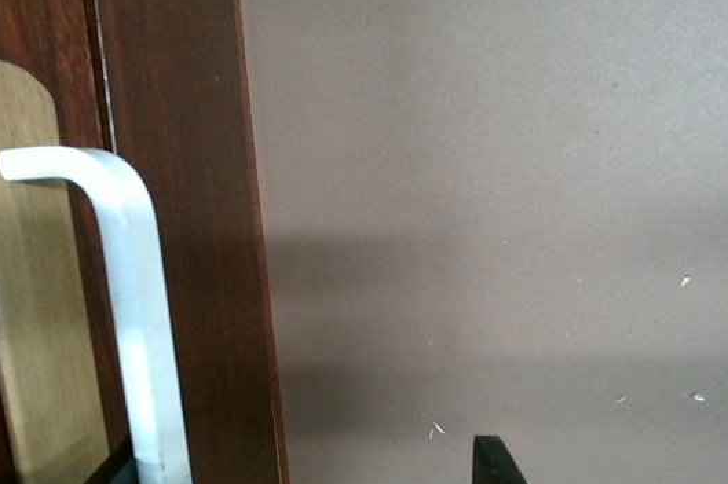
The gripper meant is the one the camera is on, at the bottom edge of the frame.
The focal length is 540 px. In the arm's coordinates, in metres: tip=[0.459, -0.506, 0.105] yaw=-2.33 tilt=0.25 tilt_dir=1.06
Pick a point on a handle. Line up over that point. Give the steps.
Handle: at (117, 191)
Spot straight below the gripper: (383, 351)
Gap right in the image ≈ -0.030 m
Gap up in the image ≈ 0.086 m
Image right, in the arm's axes = (cos(yaw), sin(yaw)) = (cos(-2.33), sin(-2.33)) = (-0.688, -0.725)
Image up, in the arm's axes = (-sin(yaw), cos(yaw)) = (0.725, -0.688)
Move = gap right × image right + gap up × image up = -0.030 × (-0.688, -0.725) + 0.086 × (0.725, -0.688) = (0.083, -0.037) m
Goal = tip + move = (0.459, -0.506) + (0.083, -0.037) = (0.542, -0.543) m
Distance to move = √(0.083² + (-0.037)²) = 0.091 m
Lined up already (within 0.02 m)? 0.091 ≥ 0.02, so no
